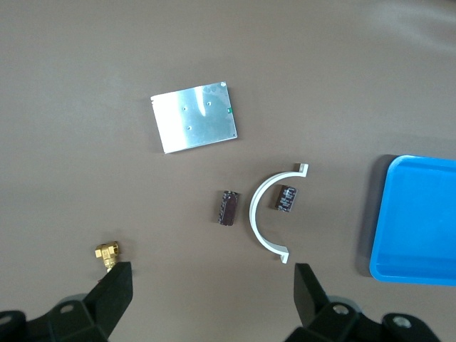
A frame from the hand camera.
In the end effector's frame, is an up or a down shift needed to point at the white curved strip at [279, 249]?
down
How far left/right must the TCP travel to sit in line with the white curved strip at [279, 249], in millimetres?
right by 106 mm
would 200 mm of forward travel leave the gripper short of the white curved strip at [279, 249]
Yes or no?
yes
